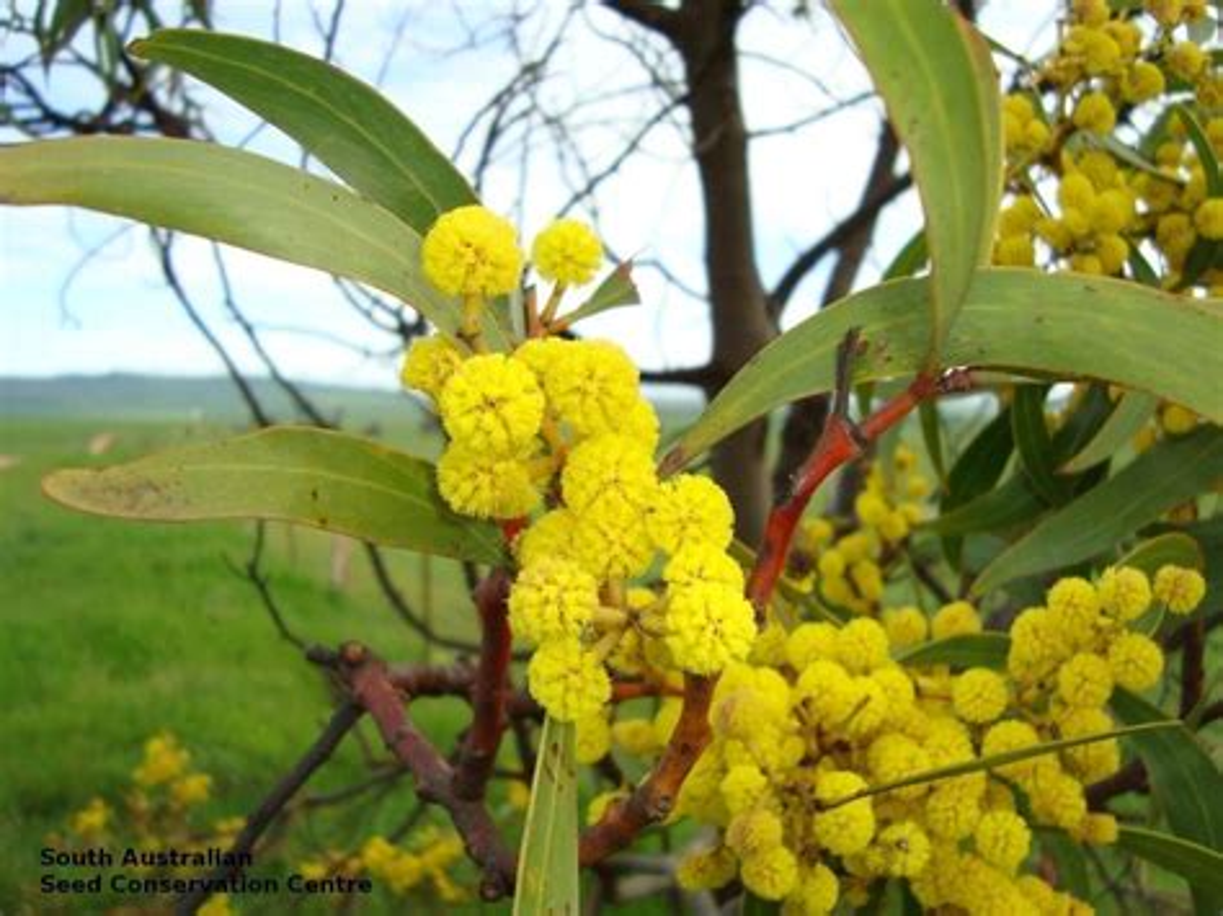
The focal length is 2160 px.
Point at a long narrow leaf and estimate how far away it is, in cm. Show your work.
Position in the image: (323, 117)
Endpoints: (166, 29), (473, 202)
Apparent size = √((473 − 166)² + (202 − 29)²) = 352 px
Real size ≈ 3.8 cm
Depth = focal length × real size / apparent size = 2160 × 3.8 / 352 = 23.3 cm
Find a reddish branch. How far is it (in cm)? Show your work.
Position in the image: (759, 594)
Endpoints: (589, 863), (919, 378)
Apparent size = √((919 − 589)² + (863 − 378)²) = 587 px
Real size ≈ 5.9 cm
Depth = focal length × real size / apparent size = 2160 × 5.9 / 587 = 21.7 cm
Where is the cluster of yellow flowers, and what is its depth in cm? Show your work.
Position in the image: (579, 486)
Endpoints: (450, 218), (672, 672)
Apparent size = √((672 − 450)² + (672 − 218)²) = 505 px
Real size ≈ 4.8 cm
Depth = focal length × real size / apparent size = 2160 × 4.8 / 505 = 20.5 cm
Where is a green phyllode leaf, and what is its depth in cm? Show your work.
Position in the image: (287, 488)
Endpoints: (45, 478), (499, 535)
Apparent size = √((499 − 45)² + (535 − 478)²) = 458 px
Real size ≈ 4.5 cm
Depth = focal length × real size / apparent size = 2160 × 4.5 / 458 = 21.2 cm
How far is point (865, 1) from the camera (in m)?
0.204
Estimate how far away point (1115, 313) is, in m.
0.222
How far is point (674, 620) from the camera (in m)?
0.202
